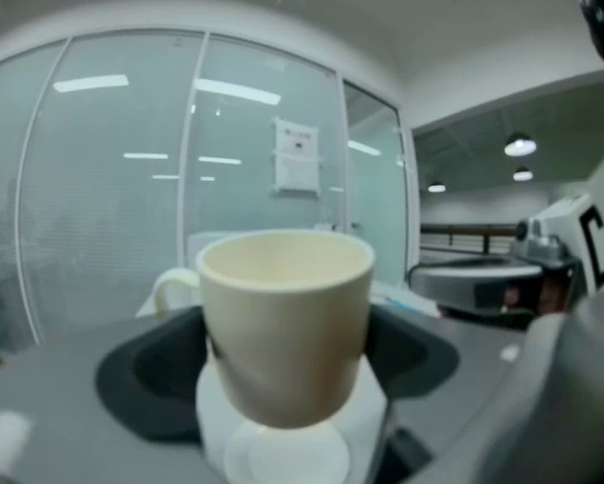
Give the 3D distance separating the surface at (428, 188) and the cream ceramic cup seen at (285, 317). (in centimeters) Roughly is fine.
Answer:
Around 680 centimeters.
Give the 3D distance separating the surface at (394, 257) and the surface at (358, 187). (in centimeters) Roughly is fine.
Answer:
Around 89 centimeters.
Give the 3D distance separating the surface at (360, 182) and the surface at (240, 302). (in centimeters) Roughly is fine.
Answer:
Around 220 centimeters.
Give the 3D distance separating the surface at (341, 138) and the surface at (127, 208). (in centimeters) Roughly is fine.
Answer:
Around 144 centimeters.
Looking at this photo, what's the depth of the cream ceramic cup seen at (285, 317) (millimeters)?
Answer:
The cream ceramic cup seen at (285, 317) sits about 51 millimeters away.
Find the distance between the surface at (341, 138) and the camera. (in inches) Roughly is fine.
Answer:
Around 49 inches.
